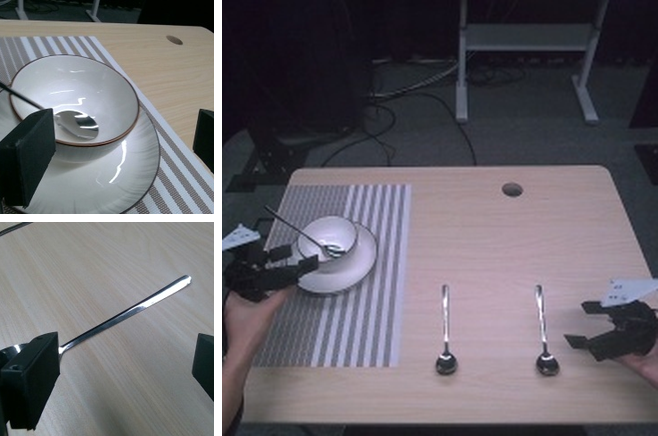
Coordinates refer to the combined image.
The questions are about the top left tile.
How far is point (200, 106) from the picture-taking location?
1.129 ft

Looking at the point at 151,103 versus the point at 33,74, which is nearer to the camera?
the point at 33,74

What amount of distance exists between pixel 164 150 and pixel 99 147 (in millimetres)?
131

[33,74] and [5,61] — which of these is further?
[5,61]

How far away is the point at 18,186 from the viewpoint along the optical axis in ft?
0.213

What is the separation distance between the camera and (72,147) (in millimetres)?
144

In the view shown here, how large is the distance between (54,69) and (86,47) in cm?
19.1

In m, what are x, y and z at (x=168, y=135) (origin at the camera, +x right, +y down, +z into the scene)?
(0.088, 0.040, 0.274)

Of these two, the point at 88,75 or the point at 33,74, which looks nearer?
the point at 33,74

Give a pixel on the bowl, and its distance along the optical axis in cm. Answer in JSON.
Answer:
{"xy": [106, 95], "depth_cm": 21.7}

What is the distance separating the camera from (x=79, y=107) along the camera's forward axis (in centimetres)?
22.4

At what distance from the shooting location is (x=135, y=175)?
0.201 meters

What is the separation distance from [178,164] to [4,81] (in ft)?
0.829

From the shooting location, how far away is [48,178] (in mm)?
185

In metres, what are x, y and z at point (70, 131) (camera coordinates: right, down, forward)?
(-0.038, 0.026, 0.206)

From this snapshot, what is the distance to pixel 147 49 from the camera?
44.4 cm

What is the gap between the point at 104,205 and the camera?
0.175m

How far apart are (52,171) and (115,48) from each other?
29.3 centimetres
